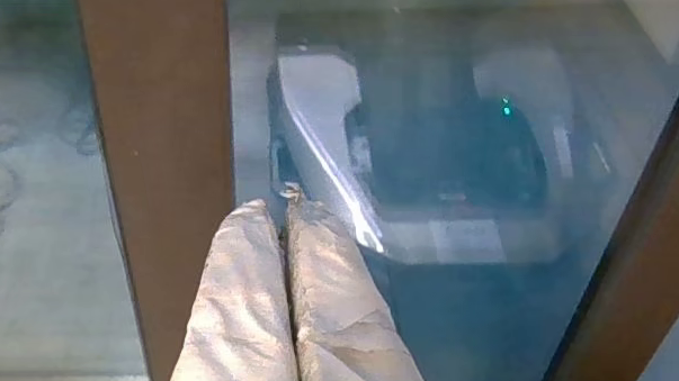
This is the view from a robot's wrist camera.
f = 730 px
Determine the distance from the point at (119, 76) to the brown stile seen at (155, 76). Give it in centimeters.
2 centimeters

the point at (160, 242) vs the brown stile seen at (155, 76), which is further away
the point at (160, 242)

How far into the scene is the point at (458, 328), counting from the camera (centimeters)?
81 centimeters

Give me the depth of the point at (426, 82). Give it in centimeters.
57 centimeters

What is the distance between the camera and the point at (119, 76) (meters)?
0.42 meters

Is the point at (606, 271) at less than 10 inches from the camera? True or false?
false

